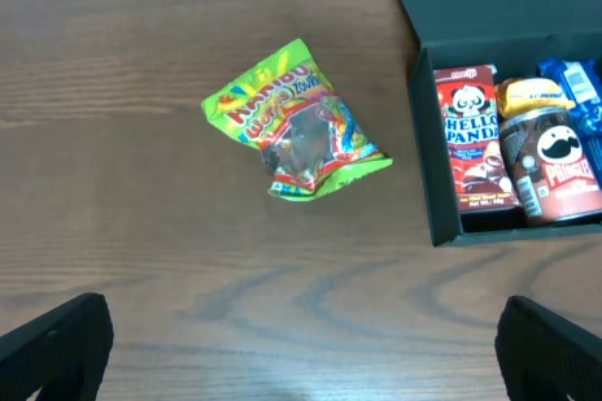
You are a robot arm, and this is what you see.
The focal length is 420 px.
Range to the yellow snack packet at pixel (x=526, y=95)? About 0.398 meters.
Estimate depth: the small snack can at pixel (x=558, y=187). About 0.361 meters.
